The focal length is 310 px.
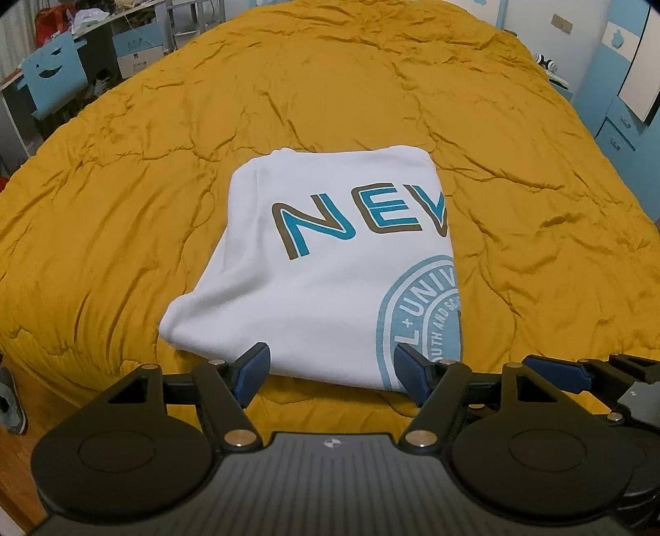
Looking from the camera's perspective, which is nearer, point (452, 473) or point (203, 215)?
point (452, 473)

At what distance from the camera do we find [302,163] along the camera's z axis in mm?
367

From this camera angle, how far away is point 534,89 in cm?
81.3

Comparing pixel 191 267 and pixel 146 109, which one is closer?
pixel 191 267

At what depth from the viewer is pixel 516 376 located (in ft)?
0.265

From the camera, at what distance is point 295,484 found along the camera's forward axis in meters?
0.048

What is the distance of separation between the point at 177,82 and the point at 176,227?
588 millimetres

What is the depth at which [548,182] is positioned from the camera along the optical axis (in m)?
0.432

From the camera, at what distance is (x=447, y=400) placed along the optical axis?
7.5cm

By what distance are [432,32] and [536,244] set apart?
1.285 m

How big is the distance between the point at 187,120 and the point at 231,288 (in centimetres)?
44.5

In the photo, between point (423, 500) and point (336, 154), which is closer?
point (423, 500)

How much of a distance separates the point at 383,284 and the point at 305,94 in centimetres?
50.7

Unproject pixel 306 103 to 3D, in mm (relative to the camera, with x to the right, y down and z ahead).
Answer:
(-53, -338, 538)

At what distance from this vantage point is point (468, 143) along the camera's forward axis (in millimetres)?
486

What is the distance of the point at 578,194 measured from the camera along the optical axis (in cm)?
42.5

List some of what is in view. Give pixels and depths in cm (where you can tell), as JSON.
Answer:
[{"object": "blue chair", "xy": [54, 78]}, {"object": "white T-shirt", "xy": [330, 264], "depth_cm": 27.1}, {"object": "mustard-yellow bedspread", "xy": [165, 165], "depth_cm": 39.8}]

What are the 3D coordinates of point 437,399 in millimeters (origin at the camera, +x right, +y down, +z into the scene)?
(29, 34, 76)
